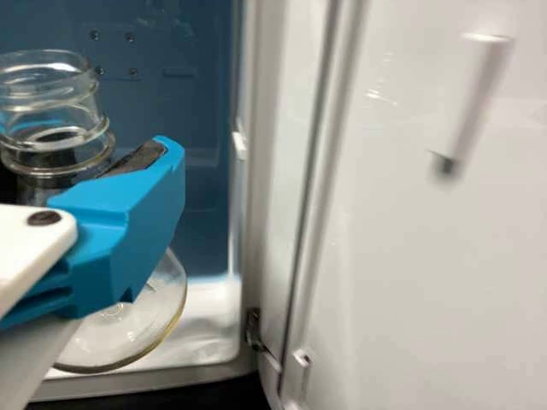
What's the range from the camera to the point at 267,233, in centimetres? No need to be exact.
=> 22 centimetres from the camera.
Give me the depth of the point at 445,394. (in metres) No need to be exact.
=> The camera is 0.14 metres from the point at 445,394.
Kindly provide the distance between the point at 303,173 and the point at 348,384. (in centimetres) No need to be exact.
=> Looks like 11 centimetres.
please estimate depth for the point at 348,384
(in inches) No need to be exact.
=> Looks like 7 inches.
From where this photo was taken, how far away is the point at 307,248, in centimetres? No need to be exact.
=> Looks like 18 centimetres.
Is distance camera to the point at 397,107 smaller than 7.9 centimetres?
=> nope
